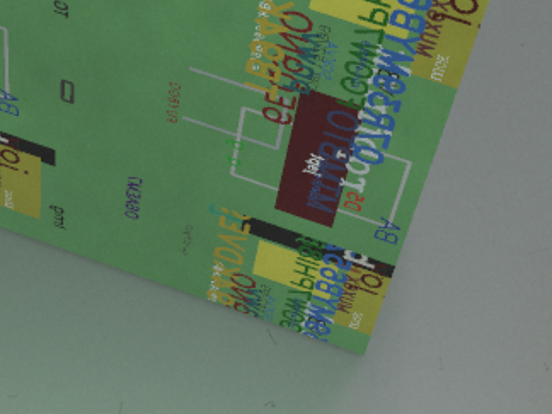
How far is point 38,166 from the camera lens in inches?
16.80

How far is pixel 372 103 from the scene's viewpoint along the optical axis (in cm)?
36.4

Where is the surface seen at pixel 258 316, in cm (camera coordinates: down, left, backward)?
(3.3, 0.5, -44.9)

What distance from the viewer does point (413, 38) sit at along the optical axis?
344 mm

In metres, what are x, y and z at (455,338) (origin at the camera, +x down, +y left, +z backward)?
(0.040, -0.054, -0.456)

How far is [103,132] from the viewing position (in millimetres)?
405

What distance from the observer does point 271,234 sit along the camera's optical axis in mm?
416

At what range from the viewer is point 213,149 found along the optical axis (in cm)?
39.6

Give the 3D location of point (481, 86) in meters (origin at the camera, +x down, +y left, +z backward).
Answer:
(-0.041, -0.069, -0.518)

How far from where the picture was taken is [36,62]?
392mm

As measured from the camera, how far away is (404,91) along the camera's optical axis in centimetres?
35.7

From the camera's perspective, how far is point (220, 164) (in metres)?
0.400
